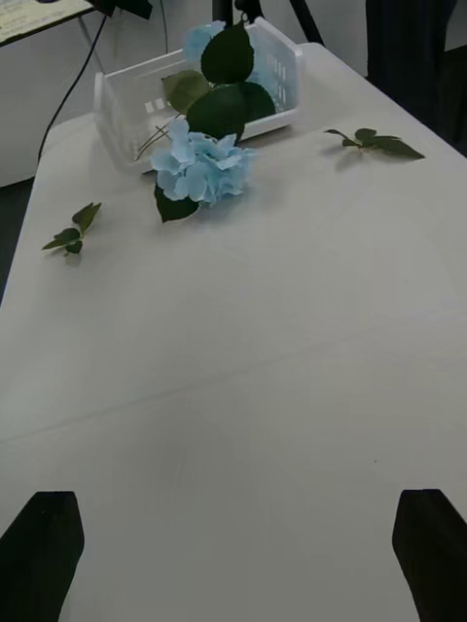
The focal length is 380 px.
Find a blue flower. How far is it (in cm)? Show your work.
Position in the image: (198, 167)
Edge pixels: (154, 152), (244, 180)
Apparent size = sqrt((244 - 154)**2 + (180 - 152)**2) = 94 px
Actual size ~ 14.3 cm
Depth = focal length * actual size / apparent size = 380 * 14.3 / 94 = 57.8 cm
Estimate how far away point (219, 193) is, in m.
0.584
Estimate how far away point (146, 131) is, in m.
0.816
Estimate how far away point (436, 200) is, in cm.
50.4
